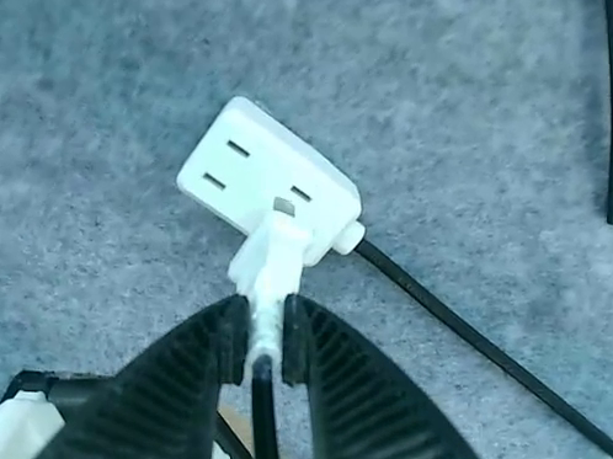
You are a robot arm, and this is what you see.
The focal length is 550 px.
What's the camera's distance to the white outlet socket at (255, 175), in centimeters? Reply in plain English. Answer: The range from the camera to the white outlet socket at (255, 175) is 15.2 centimeters.
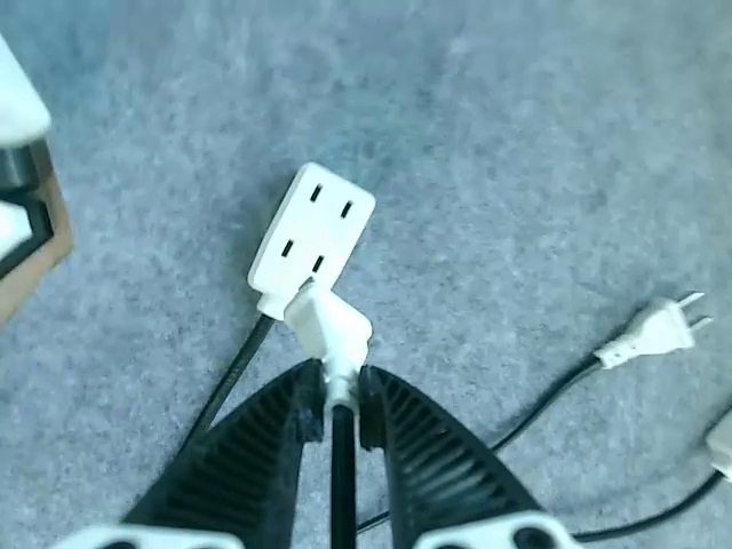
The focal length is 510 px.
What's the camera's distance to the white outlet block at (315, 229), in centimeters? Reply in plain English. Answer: The range from the camera to the white outlet block at (315, 229) is 18.0 centimeters.
